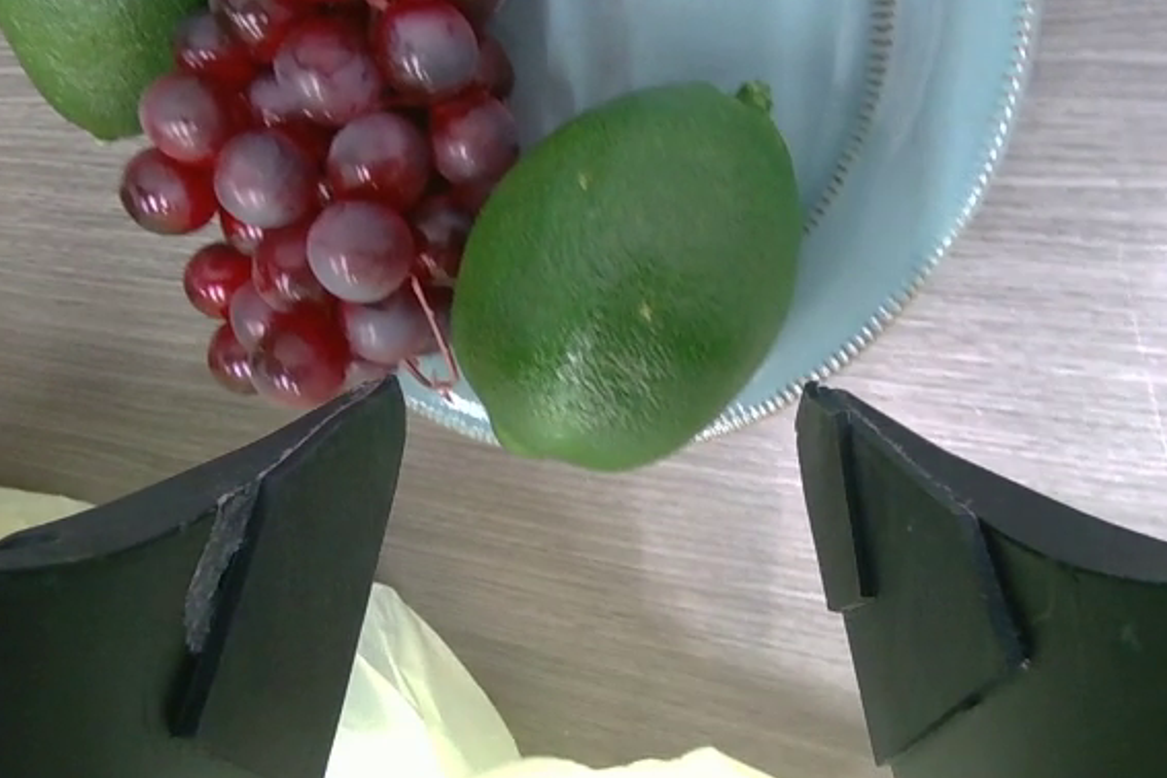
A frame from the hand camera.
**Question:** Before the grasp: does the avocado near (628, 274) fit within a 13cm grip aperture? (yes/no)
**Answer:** yes

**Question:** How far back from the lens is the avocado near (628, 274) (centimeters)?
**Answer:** 14.7cm

